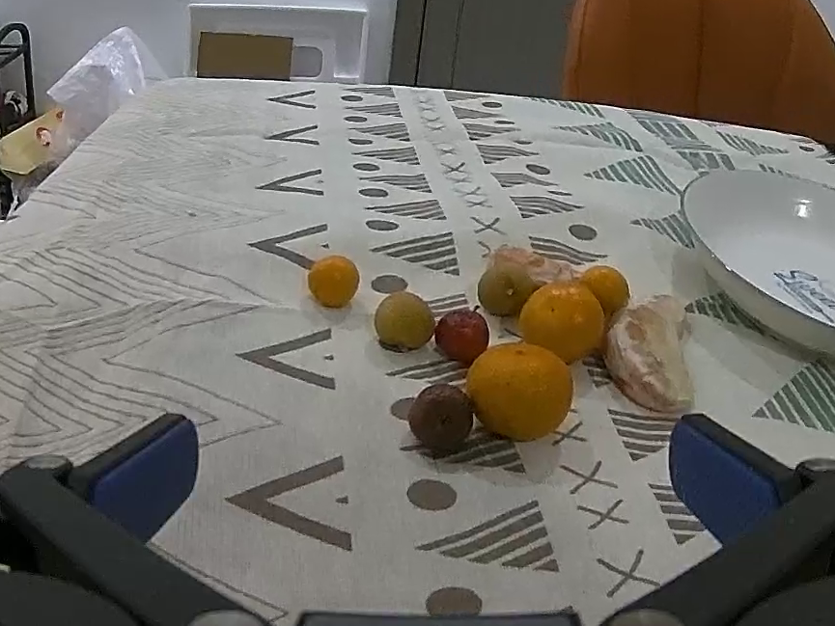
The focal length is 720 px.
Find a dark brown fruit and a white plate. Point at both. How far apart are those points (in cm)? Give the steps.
Dark brown fruit: pixel (441, 417), depth ≈ 27.2 cm
White plate: pixel (811, 260), depth ≈ 45.0 cm
Gap across the image ≈ 26.3 cm
Depth gap = 45.0 - 27.2 = 17.8 cm
Straight-line distance = √(gap across the image² + depth gap²) = √(26.3² + 17.8²) = 31.8 cm
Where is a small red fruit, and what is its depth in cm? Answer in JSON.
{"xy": [462, 335], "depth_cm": 32.5}
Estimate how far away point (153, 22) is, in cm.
170.9
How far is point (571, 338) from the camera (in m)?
0.322
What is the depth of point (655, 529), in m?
0.251
